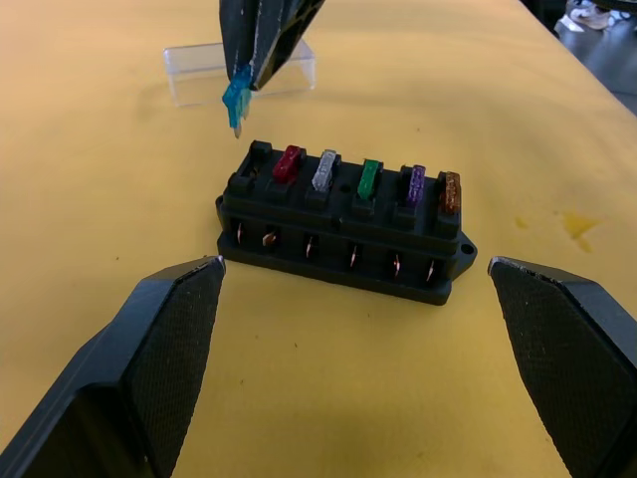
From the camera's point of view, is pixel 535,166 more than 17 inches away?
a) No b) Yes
a
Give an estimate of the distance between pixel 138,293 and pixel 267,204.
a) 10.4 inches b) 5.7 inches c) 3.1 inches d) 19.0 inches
c
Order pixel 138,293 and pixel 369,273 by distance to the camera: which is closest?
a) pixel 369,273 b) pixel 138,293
b
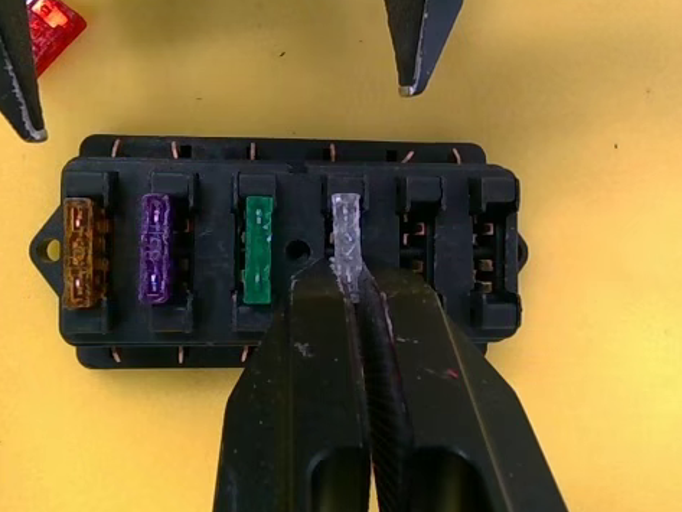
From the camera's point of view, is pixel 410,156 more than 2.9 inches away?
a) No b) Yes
b
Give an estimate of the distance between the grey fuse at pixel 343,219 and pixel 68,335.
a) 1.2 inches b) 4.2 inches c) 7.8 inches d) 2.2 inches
d
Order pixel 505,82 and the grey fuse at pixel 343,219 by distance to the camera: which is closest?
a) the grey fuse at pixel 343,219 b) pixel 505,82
a
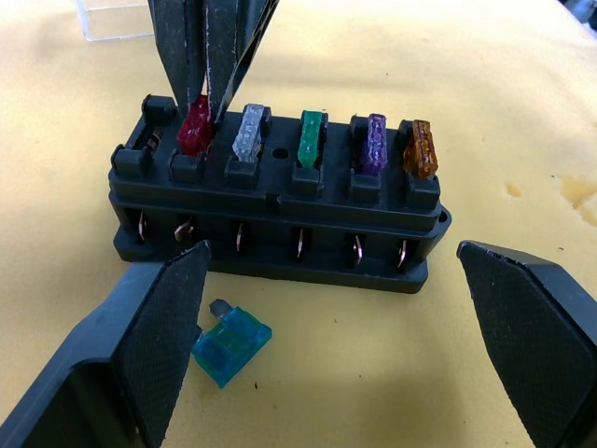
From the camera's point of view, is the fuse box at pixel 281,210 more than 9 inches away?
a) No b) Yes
a
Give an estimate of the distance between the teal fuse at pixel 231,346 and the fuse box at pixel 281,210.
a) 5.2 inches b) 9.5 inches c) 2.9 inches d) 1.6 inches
d
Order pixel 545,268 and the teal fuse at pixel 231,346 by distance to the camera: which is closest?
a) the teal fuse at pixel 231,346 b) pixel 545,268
b
